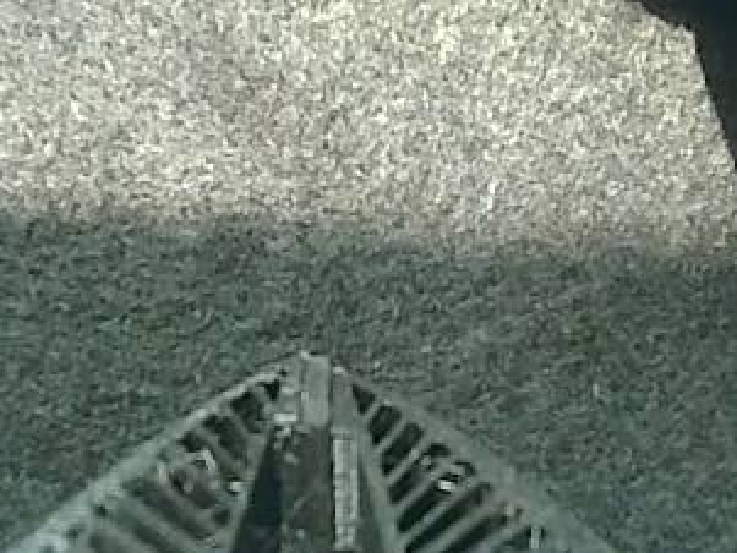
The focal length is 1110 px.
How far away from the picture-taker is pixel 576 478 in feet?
0.468

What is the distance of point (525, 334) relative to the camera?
5.68 inches

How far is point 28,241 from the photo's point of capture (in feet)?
0.476

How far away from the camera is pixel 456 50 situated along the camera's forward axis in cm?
14.7

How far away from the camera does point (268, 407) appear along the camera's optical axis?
0.404 feet

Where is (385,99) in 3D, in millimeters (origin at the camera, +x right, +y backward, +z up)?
(2, -147, 24)

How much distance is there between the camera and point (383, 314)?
5.69 inches

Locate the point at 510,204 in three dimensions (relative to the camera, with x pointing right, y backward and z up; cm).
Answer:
(1.9, -14.6, 1.0)

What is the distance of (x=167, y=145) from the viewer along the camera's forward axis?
0.146m

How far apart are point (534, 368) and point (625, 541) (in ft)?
0.079

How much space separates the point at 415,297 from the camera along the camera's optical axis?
145 millimetres

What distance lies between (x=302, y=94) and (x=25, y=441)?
5.7 cm

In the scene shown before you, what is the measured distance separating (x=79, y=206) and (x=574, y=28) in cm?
7.0

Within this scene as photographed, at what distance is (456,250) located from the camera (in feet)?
0.476

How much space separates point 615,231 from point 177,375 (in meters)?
0.060

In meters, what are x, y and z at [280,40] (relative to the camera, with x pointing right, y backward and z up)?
(-0.012, -0.147, 0.032)

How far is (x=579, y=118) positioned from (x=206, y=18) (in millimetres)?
52

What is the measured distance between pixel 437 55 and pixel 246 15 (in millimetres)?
26
